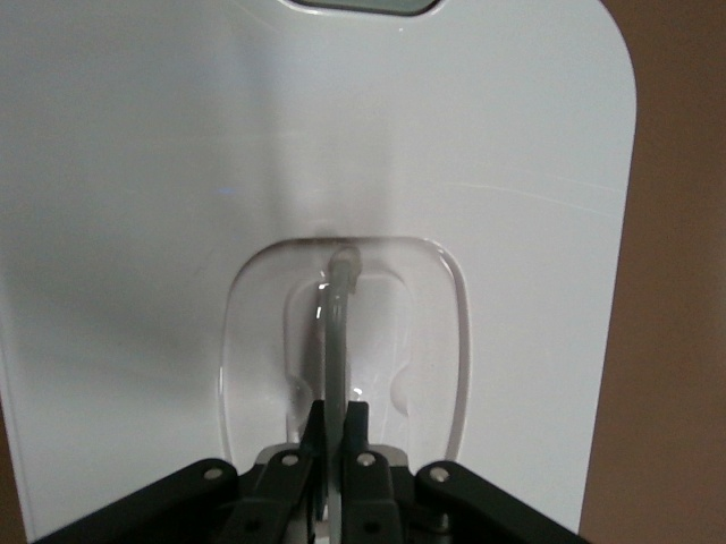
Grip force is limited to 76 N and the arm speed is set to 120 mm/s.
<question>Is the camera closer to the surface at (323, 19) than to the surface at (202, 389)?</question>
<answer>yes</answer>
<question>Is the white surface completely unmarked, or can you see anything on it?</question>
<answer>It has a few faint, thin scratch-like lines on it.</answer>
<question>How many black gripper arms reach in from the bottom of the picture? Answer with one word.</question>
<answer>Two</answer>
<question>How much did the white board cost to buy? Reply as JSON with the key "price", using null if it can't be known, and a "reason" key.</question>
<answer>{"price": null, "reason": "The photo can't show what it cost."}</answer>
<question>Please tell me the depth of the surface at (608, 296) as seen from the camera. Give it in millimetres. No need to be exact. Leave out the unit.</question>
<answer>192</answer>
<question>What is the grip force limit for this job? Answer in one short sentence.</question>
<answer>The grip force limit is 76 N.</answer>
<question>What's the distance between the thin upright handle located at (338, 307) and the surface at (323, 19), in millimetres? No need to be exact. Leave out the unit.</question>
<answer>93</answer>
